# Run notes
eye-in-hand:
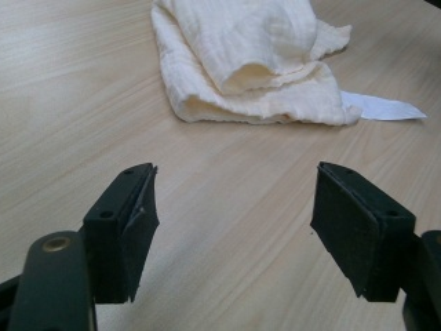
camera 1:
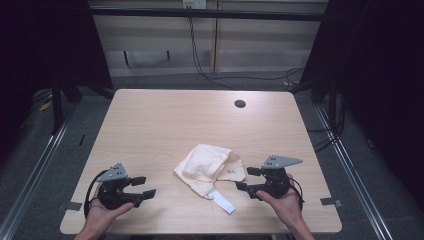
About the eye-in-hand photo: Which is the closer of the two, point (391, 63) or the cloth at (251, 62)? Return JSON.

{"answer": "cloth at (251, 62)"}

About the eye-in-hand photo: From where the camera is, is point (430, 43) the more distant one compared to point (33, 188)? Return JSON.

{"answer": true}

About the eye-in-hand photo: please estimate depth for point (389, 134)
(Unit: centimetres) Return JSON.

{"answer_cm": 25}

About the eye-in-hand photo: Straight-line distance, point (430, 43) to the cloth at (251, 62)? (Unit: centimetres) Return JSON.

{"answer_cm": 32}

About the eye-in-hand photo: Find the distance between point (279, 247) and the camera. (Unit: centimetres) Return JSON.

{"answer_cm": 17}

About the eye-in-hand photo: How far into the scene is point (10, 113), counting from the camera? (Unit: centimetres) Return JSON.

{"answer_cm": 17}

